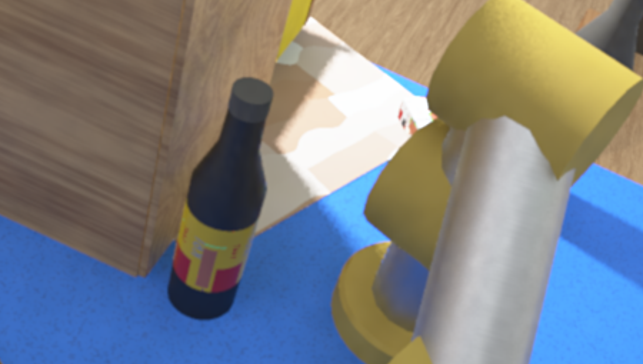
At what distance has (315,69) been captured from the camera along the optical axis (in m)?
1.05

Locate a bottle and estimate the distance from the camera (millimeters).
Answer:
(222, 209), 647 millimeters

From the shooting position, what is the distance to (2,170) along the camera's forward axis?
2.387 ft

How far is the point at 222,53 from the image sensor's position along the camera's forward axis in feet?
2.24

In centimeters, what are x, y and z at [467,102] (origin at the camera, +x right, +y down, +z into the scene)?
(10.5, -5.7, 61.6)

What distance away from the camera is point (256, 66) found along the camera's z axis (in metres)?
0.82

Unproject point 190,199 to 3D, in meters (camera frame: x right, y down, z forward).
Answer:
(-0.101, 0.013, 0.663)

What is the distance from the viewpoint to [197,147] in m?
0.74

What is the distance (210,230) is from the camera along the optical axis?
2.178 feet

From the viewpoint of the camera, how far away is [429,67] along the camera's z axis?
99.37 inches

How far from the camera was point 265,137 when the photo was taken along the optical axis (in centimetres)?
93.2
